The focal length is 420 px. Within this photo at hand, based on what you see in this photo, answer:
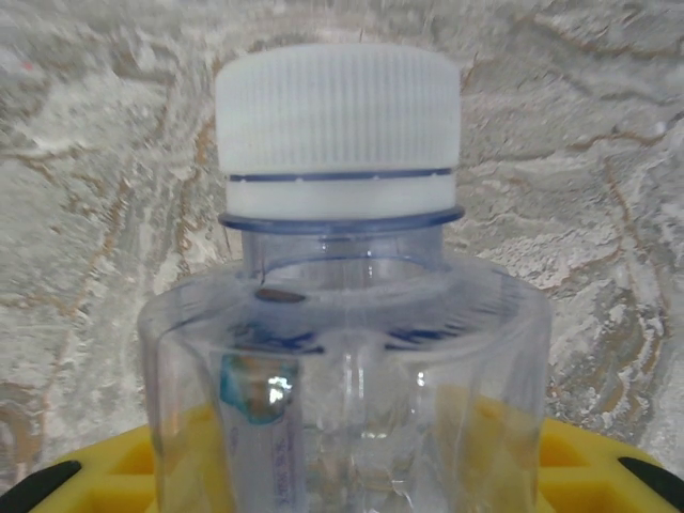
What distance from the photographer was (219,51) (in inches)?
6.79

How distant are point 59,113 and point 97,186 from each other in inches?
1.33

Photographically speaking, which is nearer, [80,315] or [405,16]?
[80,315]

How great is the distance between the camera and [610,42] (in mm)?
187

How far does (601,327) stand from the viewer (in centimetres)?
17.2

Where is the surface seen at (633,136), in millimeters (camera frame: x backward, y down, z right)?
(-183, -53, 128)

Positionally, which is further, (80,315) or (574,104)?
(574,104)

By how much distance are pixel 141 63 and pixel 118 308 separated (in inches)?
3.92

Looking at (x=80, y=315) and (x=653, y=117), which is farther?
(x=653, y=117)

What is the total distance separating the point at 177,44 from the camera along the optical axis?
17.2cm

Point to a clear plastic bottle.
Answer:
[342, 353]

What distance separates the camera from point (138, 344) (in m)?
0.157

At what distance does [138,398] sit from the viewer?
15.6 cm

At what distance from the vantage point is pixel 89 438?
15.3cm

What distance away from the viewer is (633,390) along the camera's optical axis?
17.1cm

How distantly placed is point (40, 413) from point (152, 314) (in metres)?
0.055

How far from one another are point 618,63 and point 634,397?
0.146 meters

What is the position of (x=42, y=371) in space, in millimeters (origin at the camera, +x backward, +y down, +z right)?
(-154, 43, -113)
